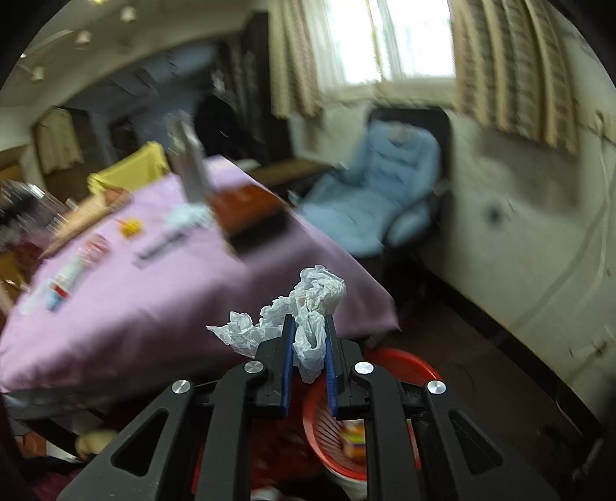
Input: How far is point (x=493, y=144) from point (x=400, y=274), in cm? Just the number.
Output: 84.3
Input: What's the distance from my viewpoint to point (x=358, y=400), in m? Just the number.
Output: 0.063
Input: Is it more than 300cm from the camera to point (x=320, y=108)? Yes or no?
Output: no
